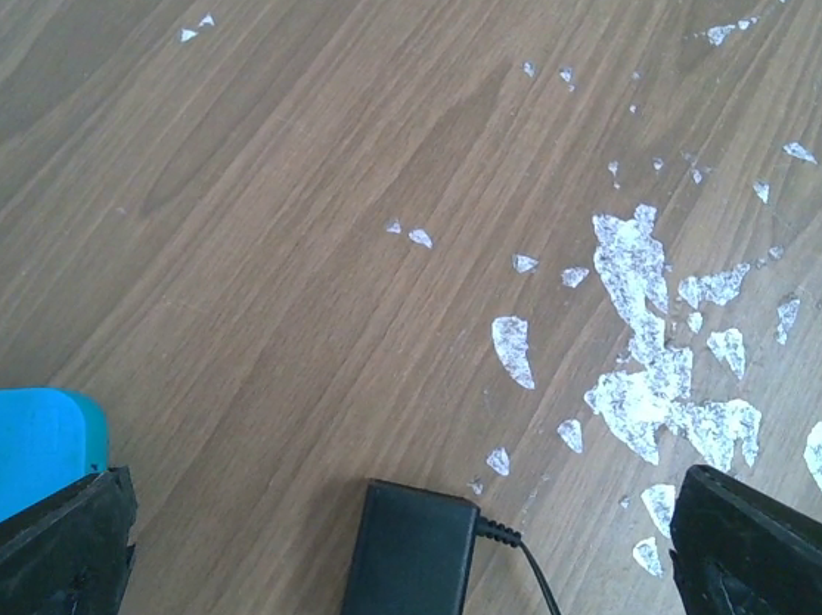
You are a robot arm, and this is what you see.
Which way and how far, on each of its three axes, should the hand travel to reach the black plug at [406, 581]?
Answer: 0.002 metres to the right, then 0.072 metres down, then 0.043 metres forward
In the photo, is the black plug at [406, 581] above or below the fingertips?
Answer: below
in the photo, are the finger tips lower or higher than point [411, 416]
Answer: lower
